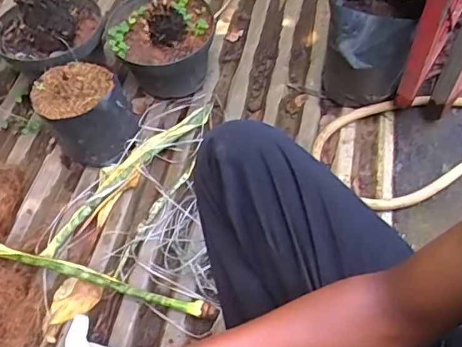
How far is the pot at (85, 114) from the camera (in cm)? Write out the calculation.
Edge pixels: (50, 68), (117, 162)
Real span ≈ 22.6 cm
Span in the image = √((117 - 50)² + (162 - 68)²) = 115 px
Focal length ≈ 490 px
Distance = focal length · real span / span in the image = 490 · 22.6 / 115 = 96.3 cm
